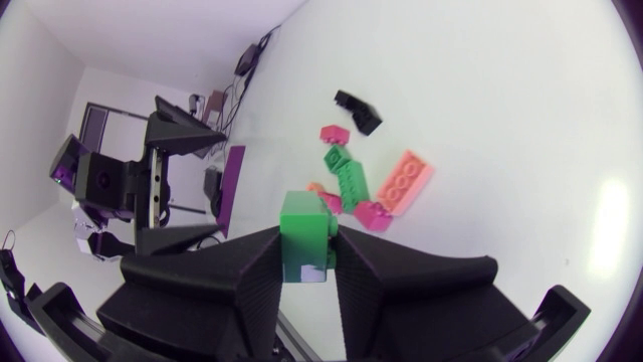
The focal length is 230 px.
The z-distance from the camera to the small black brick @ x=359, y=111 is 30 cm.
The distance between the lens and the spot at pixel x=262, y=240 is 8 cm.
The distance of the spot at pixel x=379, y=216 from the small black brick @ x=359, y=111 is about 15 cm.
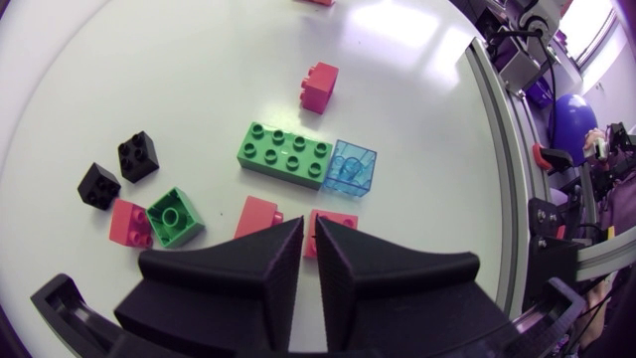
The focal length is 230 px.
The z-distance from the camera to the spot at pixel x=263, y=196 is 16 cm.
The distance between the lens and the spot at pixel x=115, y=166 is 16 cm.
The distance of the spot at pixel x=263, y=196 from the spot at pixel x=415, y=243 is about 13 cm.
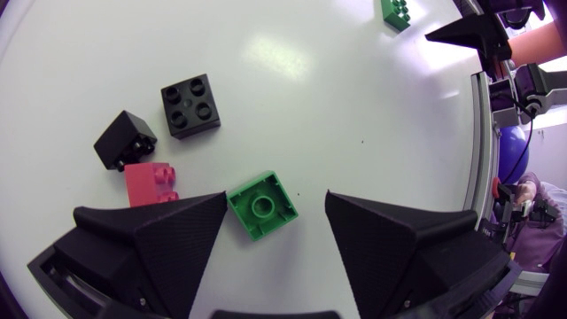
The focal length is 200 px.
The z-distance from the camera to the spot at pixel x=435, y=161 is 18 cm.
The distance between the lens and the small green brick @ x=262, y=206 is 11 cm.
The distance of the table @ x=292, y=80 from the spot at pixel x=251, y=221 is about 10 cm.
